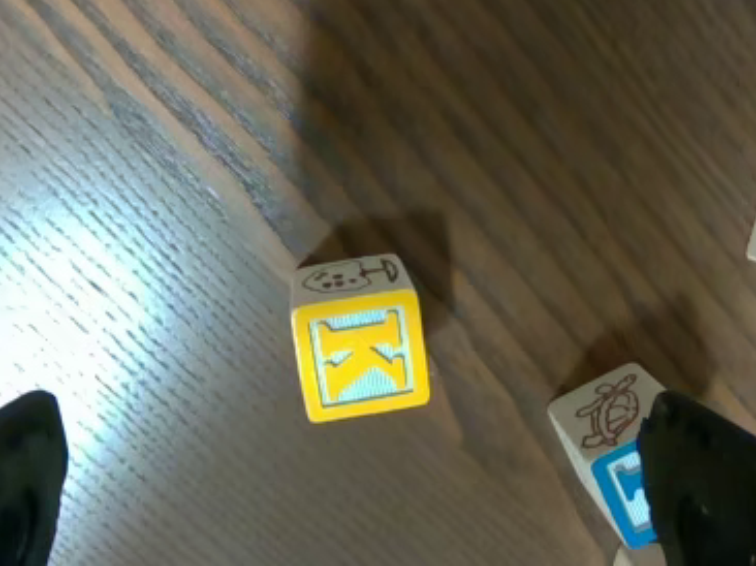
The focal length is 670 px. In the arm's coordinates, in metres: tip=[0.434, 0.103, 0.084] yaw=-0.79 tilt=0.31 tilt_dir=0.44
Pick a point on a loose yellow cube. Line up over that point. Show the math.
Loose yellow cube: pixel (360, 362)
Where the gripper would land: (315, 293)
Error right in the picture: about 0.011 m
Error up in the picture: about -0.016 m
Picture right, in the arm's axes = (cos(yaw), sin(yaw)) = (cos(-0.79), sin(-0.79)) = (0.704, -0.710)
Picture up, in the arm's axes = (-sin(yaw), cos(yaw)) = (0.710, 0.704)
Move = error right * picture right + error up * picture up = 0.011 * (0.704, -0.710) + (-0.016) * (0.710, 0.704) = (-0.004, -0.019) m
New position = tip + move = (0.434, 0.103) + (-0.004, -0.019) = (0.430, 0.084) m
Length of the move = sqrt((-0.004)^2 + (-0.019)^2) = 0.019 m
Lined up to begin with (within 0.02 m)? 0.019 < 0.02, so yes
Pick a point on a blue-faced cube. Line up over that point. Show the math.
Blue-faced cube: pixel (616, 455)
Where the gripper would land: (315, 293)
Error right in the picture: about 0.077 m
Error up in the picture: about -0.043 m
Picture right, in the arm's axes = (cos(yaw), sin(yaw)) = (cos(-0.79), sin(-0.79)) = (0.704, -0.710)
Picture up, in the arm's axes = (-sin(yaw), cos(yaw)) = (0.710, 0.704)
Move = error right * picture right + error up * picture up = 0.077 * (0.704, -0.710) + (-0.043) * (0.710, 0.704) = (0.024, -0.085) m
New position = tip + move = (0.434, 0.103) + (0.024, -0.085) = (0.458, 0.018) m
Length of the move = sqrt(0.024^2 + (-0.085)^2) = 0.088 m
Lined up to begin with (within 0.02 m)? 0.088 >= 0.02, so no
